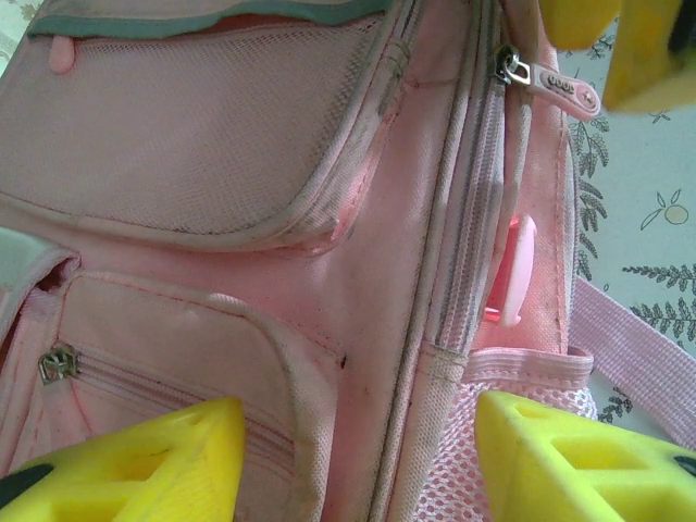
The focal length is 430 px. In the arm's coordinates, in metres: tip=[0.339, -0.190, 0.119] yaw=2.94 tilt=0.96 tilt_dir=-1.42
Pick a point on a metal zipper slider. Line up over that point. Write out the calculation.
Metal zipper slider: pixel (573, 95)
Spot straight below the gripper: (393, 421)
Gap right in the picture: about 0.063 m
Gap up in the picture: about 0.098 m
Picture right, in the arm's axes = (cos(yaw), sin(yaw)) = (cos(2.94), sin(2.94)) = (-0.980, 0.200)
Picture up, in the arm's axes = (-sin(yaw), cos(yaw)) = (-0.200, -0.980)
Move = gap right * picture right + gap up * picture up = 0.063 * (-0.980, 0.200) + 0.098 * (-0.200, -0.980) = (-0.081, -0.083) m
Goal = tip + move = (0.339, -0.190) + (-0.081, -0.083) = (0.258, -0.273) m
Length of the move = sqrt((-0.081)^2 + (-0.083)^2) = 0.116 m
Lined up already (within 0.02 m)? 0.116 >= 0.02, so no
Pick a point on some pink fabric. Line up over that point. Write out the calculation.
Pink fabric: pixel (638, 359)
Spot straight below the gripper: (393, 421)
Gap right in the picture: about 0.069 m
Gap up in the picture: about 0.023 m
Picture right, in the arm's axes = (cos(yaw), sin(yaw)) = (cos(2.94), sin(2.94)) = (-0.980, 0.200)
Picture up, in the arm's axes = (-sin(yaw), cos(yaw)) = (-0.200, -0.980)
Move = gap right * picture right + gap up * picture up = 0.069 * (-0.980, 0.200) + 0.023 * (-0.200, -0.980) = (-0.072, -0.009) m
Goal = tip + move = (0.339, -0.190) + (-0.072, -0.009) = (0.267, -0.199) m
Length of the move = sqrt((-0.072)^2 + (-0.009)^2) = 0.073 m
Lined up already (within 0.02 m)? 0.073 >= 0.02, so no
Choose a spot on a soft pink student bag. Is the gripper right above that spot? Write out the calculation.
Soft pink student bag: pixel (298, 209)
Spot straight below the gripper: (393, 421)
Gap right in the picture: about -0.017 m
Gap up in the picture: about 0.058 m
Picture right, in the arm's axes = (cos(yaw), sin(yaw)) = (cos(2.94), sin(2.94)) = (-0.980, 0.200)
Picture up, in the arm's axes = (-sin(yaw), cos(yaw)) = (-0.200, -0.980)
Move = gap right * picture right + gap up * picture up = -0.017 * (-0.980, 0.200) + 0.058 * (-0.200, -0.980) = (0.005, -0.060) m
Goal = tip + move = (0.339, -0.190) + (0.005, -0.060) = (0.344, -0.250) m
Length of the move = sqrt(0.005^2 + (-0.060)^2) = 0.060 m
Lined up (within 0.02 m)? 0.060 >= 0.02, so no
